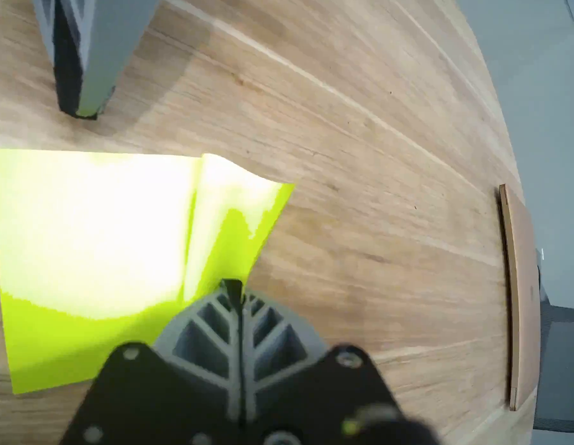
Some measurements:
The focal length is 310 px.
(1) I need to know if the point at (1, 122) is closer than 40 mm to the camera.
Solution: no
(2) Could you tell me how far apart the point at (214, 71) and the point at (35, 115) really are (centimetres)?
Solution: 8.6 cm
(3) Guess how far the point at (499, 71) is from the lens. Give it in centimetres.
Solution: 195.2 cm
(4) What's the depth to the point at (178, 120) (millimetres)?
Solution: 129 mm
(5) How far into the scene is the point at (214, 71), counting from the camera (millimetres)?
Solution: 146 mm
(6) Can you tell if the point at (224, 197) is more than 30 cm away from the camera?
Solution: no
